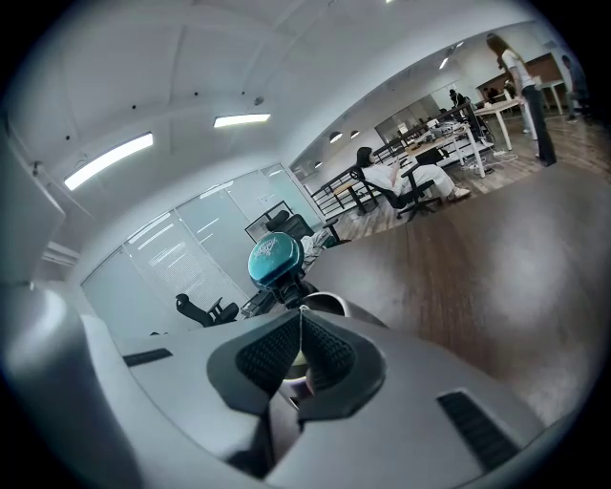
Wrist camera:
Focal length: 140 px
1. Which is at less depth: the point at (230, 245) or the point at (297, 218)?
the point at (297, 218)
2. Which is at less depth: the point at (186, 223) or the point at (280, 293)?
the point at (280, 293)
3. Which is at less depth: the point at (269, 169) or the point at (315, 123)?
the point at (315, 123)
